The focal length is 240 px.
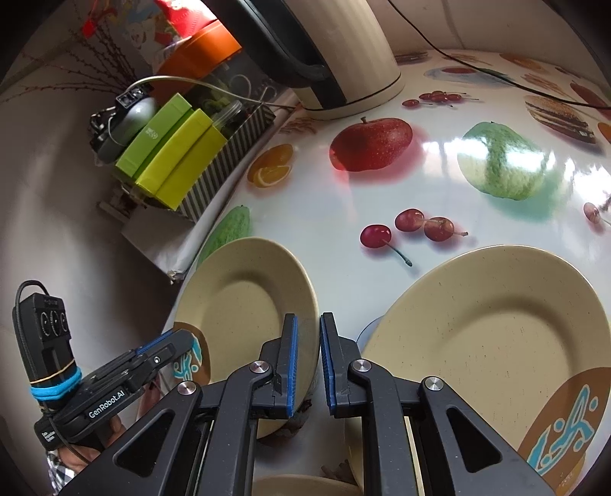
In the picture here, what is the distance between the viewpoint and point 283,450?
0.369 ft

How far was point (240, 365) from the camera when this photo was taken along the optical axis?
14.8cm

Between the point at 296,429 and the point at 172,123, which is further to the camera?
the point at 172,123

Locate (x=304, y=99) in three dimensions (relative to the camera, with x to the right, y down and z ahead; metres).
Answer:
(-0.001, -0.200, 0.243)

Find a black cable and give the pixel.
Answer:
(503, 78)

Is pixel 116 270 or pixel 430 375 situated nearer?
pixel 430 375

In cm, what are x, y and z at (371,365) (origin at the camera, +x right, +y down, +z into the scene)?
(2.4, 3.9, 7.7)

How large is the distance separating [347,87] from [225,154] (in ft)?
0.635

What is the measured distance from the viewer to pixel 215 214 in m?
0.313

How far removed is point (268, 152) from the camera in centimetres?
27.7

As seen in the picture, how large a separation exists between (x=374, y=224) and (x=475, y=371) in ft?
0.366

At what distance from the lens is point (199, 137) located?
0.298m

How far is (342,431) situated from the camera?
104 mm

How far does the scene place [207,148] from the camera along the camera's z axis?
12.42 inches

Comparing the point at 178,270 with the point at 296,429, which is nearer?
the point at 296,429

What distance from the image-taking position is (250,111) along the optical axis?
337 mm

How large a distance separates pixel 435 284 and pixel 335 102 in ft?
0.741
